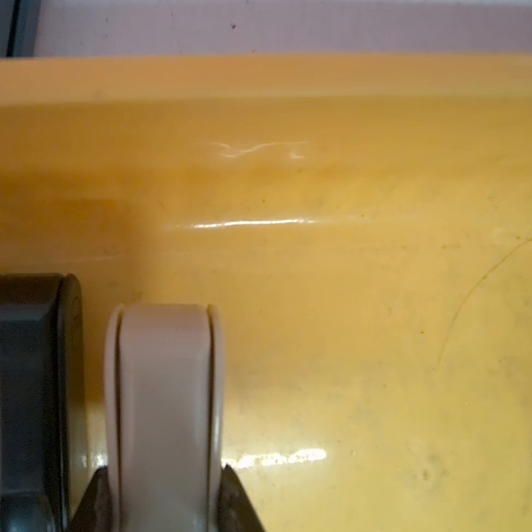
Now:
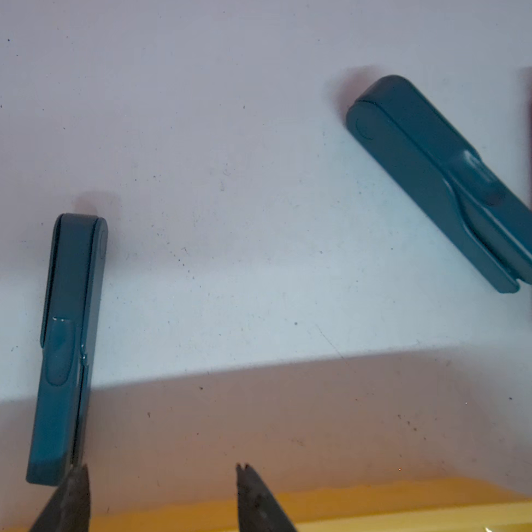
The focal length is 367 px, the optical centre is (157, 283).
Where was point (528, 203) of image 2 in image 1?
out of view
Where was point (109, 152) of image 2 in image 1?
out of view
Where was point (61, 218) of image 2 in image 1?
out of view
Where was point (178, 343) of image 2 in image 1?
out of view
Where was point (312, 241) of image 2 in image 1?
out of view
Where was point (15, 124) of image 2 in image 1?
out of view
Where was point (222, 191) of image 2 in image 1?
out of view
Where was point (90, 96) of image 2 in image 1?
out of view
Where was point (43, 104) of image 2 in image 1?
out of view
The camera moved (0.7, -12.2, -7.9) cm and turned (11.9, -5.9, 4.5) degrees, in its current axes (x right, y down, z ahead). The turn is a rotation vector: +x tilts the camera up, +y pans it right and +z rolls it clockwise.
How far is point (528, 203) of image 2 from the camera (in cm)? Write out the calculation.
Same point in image 1: out of view, so can't triangulate
Depth ≈ 23.0 cm
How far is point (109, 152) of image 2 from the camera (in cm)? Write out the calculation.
Same point in image 1: out of view, so can't triangulate
Depth ≈ 24.4 cm
